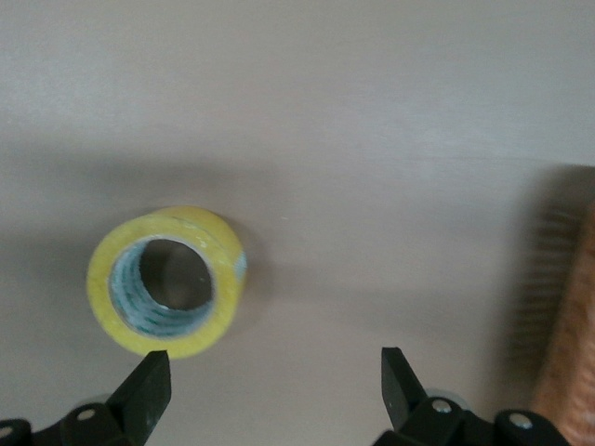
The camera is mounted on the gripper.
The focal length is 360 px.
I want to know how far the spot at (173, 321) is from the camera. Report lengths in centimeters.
29.2 centimeters or so.
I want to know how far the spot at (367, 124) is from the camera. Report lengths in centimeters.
Somewhere near 28.2 centimeters.
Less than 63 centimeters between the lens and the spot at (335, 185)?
yes
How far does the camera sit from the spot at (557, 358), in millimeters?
Roughly 274 millimeters from the viewpoint.
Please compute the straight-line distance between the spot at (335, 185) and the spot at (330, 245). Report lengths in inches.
2.0 inches or so.
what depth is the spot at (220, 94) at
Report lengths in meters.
It's roughly 0.277 meters from the lens.
